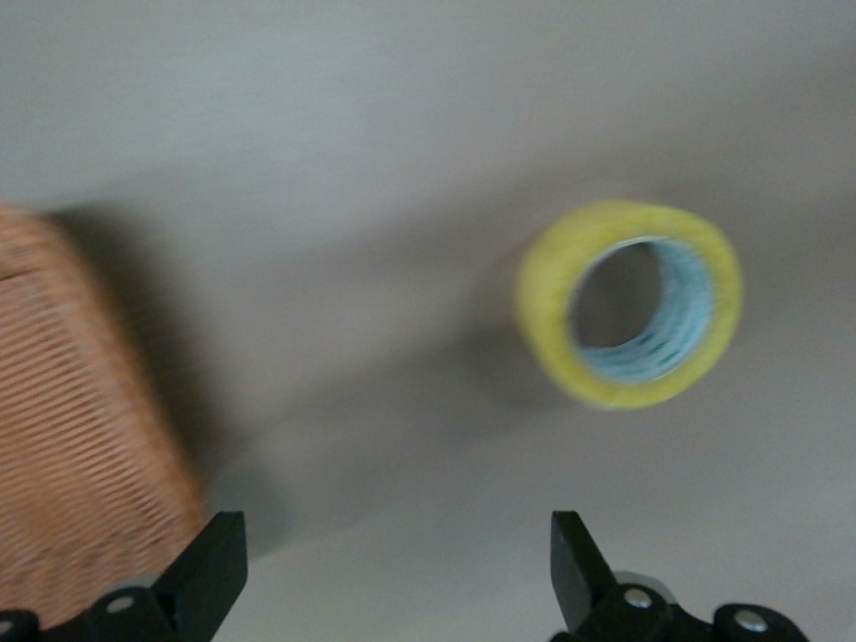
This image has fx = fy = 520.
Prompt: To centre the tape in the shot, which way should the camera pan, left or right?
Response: right

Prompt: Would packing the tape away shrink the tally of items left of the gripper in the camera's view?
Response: no

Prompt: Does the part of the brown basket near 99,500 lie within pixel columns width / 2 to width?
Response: no

